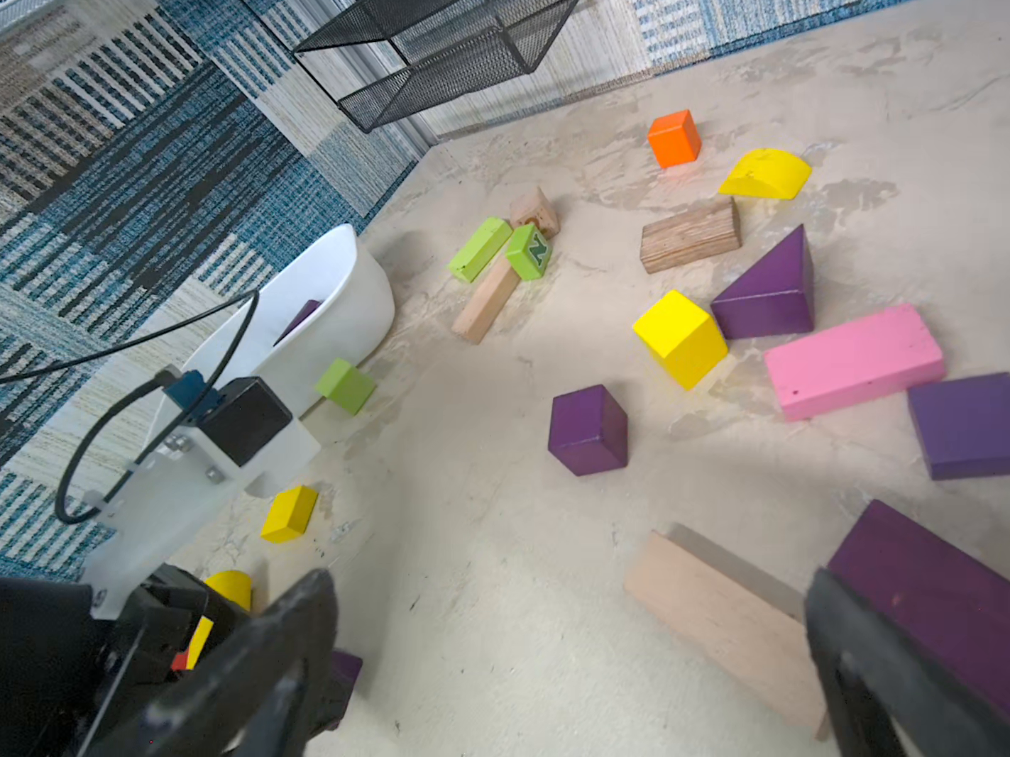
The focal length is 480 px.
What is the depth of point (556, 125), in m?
0.538
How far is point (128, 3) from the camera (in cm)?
54.1
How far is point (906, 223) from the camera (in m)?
0.238
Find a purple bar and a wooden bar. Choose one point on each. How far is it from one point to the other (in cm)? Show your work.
Purple bar: pixel (967, 617), depth ≈ 13.6 cm
Wooden bar: pixel (718, 617), depth ≈ 16.8 cm
Gap across the image ≈ 6.4 cm
Depth gap = 16.8 - 13.6 = 3.2 cm
Total distance = √(gap across the image² + depth gap²) = √(6.4² + 3.2²) = 7.2 cm
